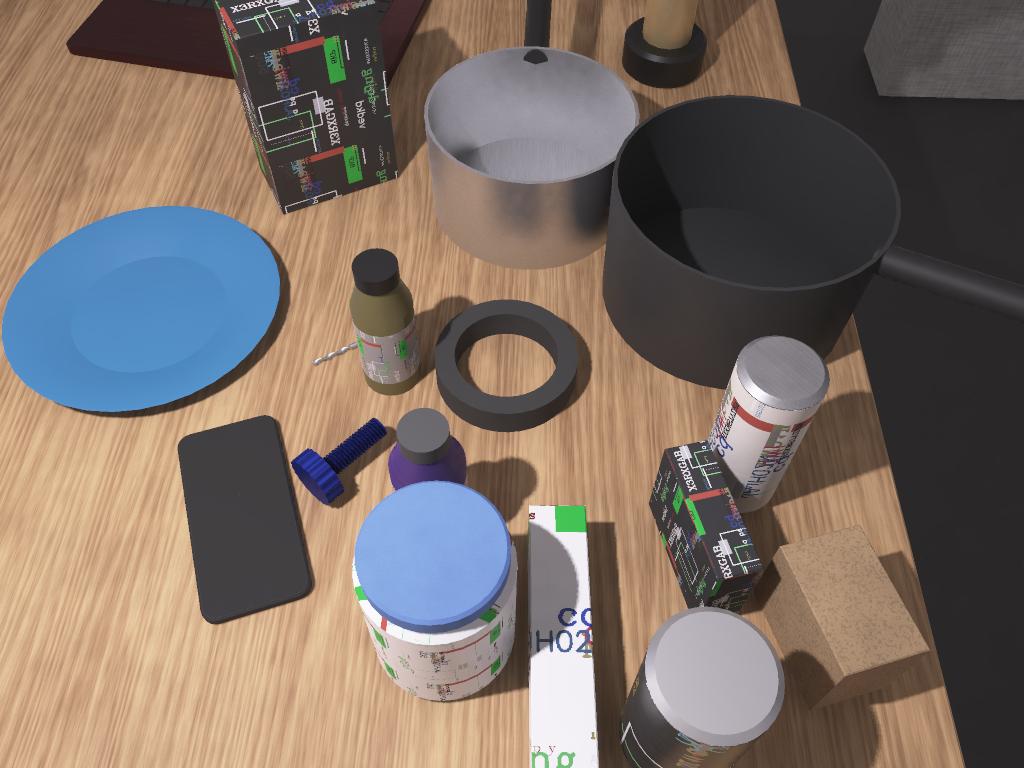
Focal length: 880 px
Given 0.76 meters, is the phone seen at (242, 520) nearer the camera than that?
Yep.

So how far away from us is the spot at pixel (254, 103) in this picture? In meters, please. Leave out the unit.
0.669

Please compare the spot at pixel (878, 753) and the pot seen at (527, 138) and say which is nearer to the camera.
spot at pixel (878, 753)

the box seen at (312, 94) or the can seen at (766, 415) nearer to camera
can

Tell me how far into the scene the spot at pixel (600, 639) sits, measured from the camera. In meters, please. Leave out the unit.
0.550

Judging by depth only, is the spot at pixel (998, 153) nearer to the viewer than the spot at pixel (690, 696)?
Nope.

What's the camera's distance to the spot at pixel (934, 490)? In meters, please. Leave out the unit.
1.562

